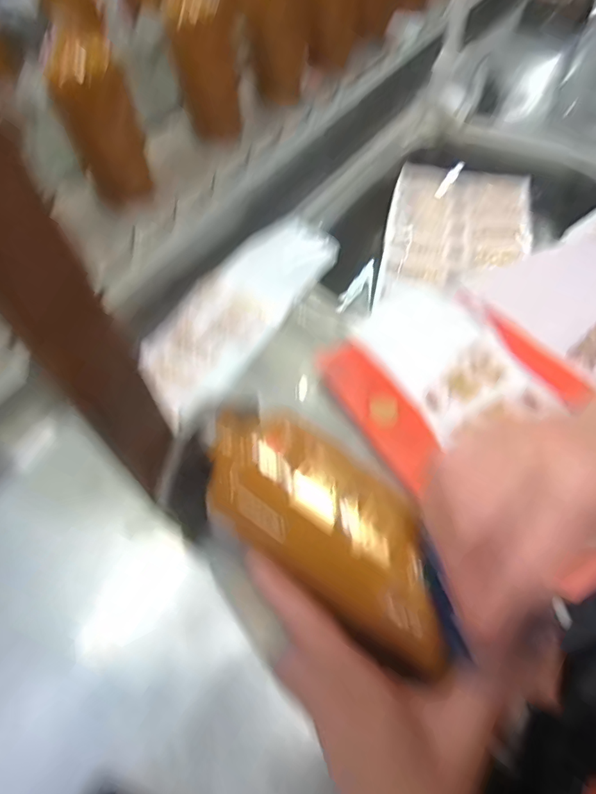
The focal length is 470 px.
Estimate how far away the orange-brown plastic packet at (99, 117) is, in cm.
54.6
